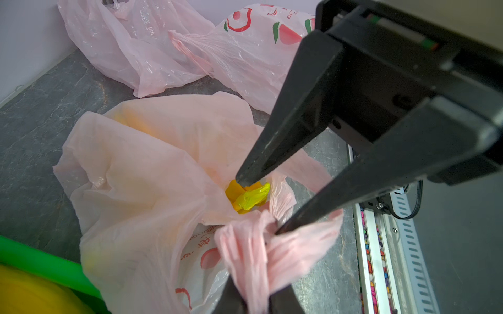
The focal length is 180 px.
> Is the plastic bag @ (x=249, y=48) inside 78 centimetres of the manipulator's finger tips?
yep
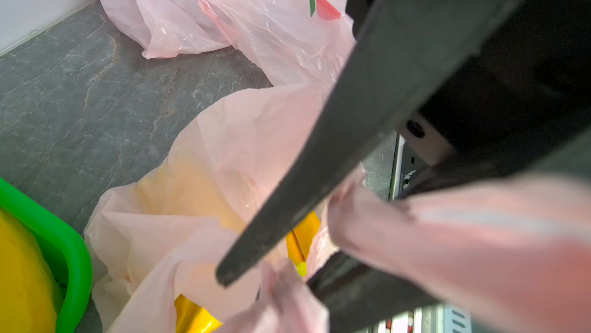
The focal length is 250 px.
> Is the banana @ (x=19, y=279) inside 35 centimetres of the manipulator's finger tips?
yep
